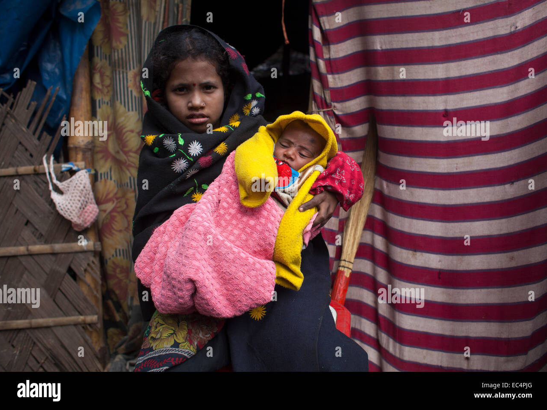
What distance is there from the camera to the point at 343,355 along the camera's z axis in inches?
49.5

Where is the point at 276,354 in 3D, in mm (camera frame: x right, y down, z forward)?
(10, 493, 1220)

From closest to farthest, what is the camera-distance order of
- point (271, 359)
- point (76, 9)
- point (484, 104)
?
1. point (271, 359)
2. point (484, 104)
3. point (76, 9)

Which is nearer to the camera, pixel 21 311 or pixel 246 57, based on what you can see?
pixel 21 311

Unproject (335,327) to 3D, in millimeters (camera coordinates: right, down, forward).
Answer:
(223, 441, 1329)

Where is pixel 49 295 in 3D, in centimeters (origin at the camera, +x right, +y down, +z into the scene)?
(-135, 55, 224)

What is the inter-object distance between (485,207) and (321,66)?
1.15 metres

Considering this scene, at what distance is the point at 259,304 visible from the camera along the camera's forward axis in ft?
3.80

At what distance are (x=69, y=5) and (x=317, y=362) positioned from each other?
230 centimetres

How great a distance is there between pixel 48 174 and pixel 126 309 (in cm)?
103

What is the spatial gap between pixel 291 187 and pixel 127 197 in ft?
5.21

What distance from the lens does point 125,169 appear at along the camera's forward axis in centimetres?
247

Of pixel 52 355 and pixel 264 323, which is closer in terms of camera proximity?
pixel 264 323

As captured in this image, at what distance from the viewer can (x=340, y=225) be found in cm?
224

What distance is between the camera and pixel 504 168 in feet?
5.78

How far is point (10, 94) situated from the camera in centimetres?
221

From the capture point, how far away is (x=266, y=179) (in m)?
1.16

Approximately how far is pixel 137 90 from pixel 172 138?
119 cm

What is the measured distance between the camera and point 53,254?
88.3 inches

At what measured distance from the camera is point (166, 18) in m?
2.30

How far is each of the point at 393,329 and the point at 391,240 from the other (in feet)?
1.67

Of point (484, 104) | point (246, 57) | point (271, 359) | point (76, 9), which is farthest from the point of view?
point (246, 57)

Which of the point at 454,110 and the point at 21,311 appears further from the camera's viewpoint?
the point at 21,311
